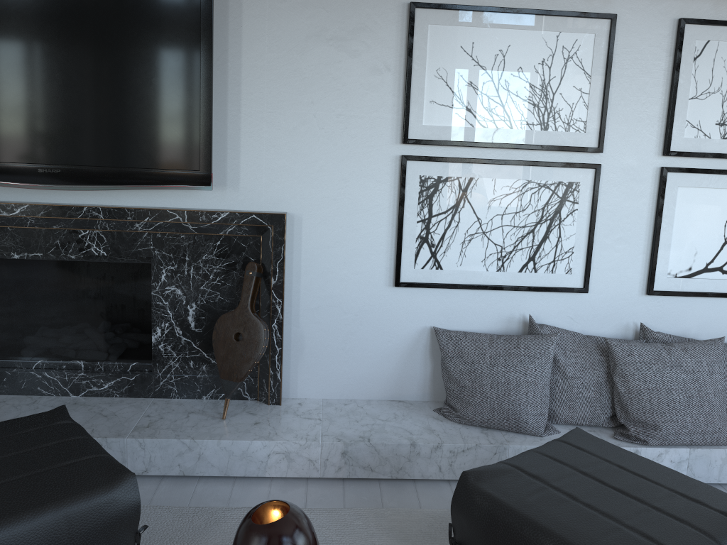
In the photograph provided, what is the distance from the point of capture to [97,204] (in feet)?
7.91

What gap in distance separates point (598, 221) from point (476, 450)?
1034 millimetres

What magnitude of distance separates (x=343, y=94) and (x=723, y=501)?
176 centimetres

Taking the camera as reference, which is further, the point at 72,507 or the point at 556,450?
the point at 556,450

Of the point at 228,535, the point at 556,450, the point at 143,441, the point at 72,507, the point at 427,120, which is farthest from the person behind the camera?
the point at 427,120

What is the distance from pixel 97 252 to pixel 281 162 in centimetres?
78

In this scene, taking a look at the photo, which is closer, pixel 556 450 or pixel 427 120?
pixel 556 450

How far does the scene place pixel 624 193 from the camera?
8.26 feet

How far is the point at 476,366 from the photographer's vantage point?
2.40 metres

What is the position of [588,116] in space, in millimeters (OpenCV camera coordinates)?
(876, -508, 2445)

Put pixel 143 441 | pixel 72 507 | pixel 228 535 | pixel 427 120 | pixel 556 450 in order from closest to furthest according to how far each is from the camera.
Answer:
1. pixel 72 507
2. pixel 556 450
3. pixel 228 535
4. pixel 143 441
5. pixel 427 120

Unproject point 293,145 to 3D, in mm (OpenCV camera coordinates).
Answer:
(-269, -393, 2421)

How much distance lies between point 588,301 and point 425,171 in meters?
0.87

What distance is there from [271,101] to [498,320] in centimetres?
126

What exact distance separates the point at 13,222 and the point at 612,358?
232cm

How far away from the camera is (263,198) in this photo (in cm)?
245

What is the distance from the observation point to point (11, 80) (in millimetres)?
2217

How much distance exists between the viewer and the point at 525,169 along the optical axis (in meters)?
2.47

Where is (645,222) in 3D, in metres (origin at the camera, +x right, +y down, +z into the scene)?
(1.14, -0.10, 2.54)

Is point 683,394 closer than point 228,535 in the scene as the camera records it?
No

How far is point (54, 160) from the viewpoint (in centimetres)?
227

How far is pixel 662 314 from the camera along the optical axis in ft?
8.56

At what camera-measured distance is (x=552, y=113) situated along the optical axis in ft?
7.99
